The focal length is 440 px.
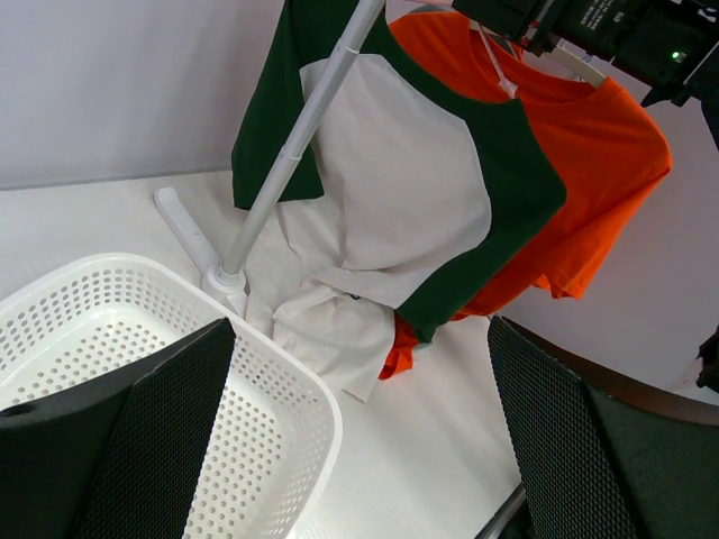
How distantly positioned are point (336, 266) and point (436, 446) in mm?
311

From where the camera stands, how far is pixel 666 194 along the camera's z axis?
68.9 centimetres

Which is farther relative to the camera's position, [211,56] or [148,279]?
[211,56]

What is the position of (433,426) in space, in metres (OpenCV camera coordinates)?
(0.104, 0.228, 0.652)

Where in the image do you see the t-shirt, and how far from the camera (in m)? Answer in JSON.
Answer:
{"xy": [393, 191], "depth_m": 0.573}

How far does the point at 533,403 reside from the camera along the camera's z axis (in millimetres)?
110

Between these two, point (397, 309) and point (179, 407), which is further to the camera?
point (397, 309)

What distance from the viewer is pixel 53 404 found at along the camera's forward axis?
78mm

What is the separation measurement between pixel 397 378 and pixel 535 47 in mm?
475

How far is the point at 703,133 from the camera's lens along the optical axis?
2.084 ft

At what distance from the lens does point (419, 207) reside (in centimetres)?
56.2

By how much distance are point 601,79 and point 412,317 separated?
0.37m

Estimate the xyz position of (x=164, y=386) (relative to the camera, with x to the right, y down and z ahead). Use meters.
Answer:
(-0.045, 0.026, 0.098)

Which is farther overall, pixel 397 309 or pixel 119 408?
pixel 397 309

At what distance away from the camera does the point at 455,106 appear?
473mm

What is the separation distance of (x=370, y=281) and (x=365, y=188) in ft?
0.44

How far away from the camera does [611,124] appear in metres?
0.53

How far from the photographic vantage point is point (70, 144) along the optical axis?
596mm
